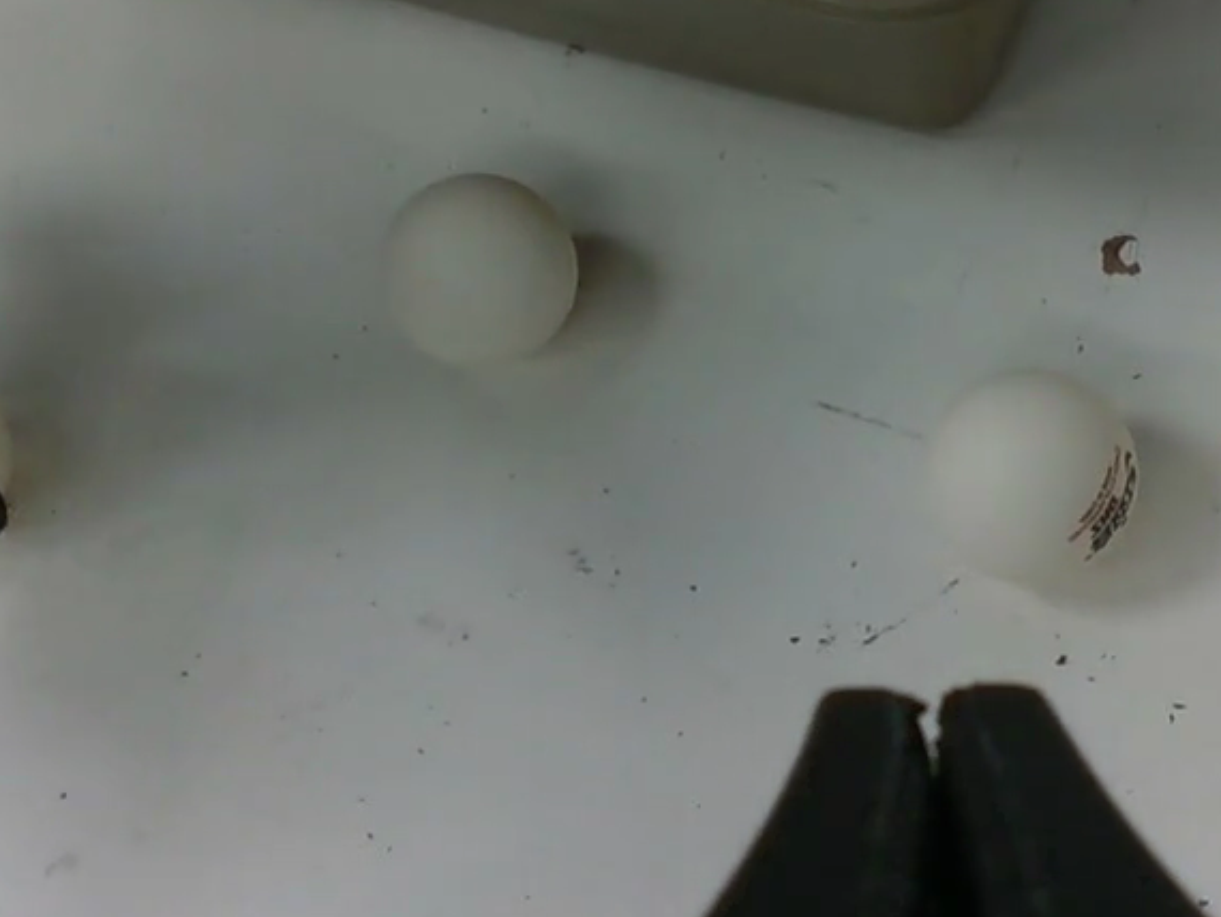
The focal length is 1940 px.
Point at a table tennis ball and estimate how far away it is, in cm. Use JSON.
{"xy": [483, 266], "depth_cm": 38.3}
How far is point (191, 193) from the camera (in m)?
0.445
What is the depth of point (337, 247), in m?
0.432
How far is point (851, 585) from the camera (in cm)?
37.7
